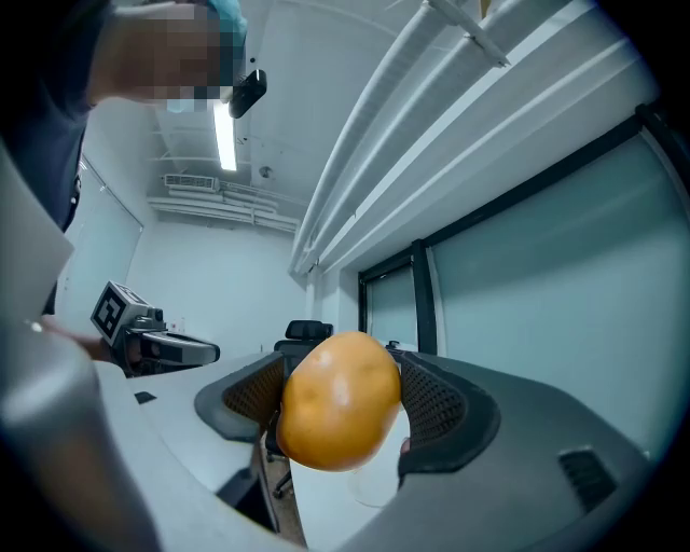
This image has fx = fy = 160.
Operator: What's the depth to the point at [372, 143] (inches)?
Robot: Approximately 31.1 inches.
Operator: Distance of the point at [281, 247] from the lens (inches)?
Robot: 116.6 inches, roughly.
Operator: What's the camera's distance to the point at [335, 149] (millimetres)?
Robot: Close to 772 millimetres.
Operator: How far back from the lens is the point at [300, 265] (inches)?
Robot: I'd estimate 98.1 inches.
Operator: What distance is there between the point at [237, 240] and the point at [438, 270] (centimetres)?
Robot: That's roughly 307.9 centimetres.
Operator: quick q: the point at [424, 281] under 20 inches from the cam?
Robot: no
